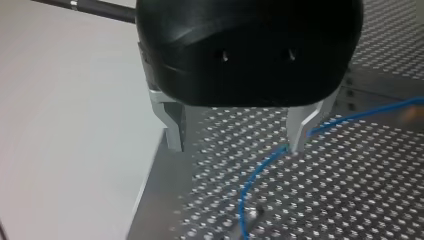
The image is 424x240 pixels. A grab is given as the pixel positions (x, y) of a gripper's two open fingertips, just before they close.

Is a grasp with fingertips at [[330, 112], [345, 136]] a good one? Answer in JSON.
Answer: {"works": true}

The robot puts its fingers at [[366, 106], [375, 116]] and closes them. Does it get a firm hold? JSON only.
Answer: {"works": false, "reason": "off_balance"}

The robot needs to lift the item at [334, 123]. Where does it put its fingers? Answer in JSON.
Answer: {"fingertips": [[344, 114], [354, 127]]}

